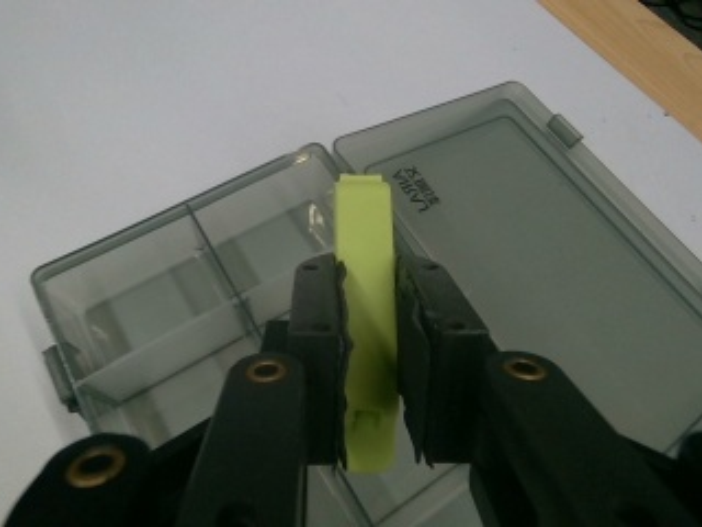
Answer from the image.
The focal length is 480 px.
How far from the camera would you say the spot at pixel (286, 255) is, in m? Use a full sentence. The camera's distance to the spot at pixel (286, 255) comes out to 0.232 m.
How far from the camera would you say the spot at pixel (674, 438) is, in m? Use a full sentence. The camera's distance to the spot at pixel (674, 438) comes out to 0.210 m.
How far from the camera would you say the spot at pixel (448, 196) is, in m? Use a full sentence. The camera's distance to the spot at pixel (448, 196) comes out to 0.245 m.
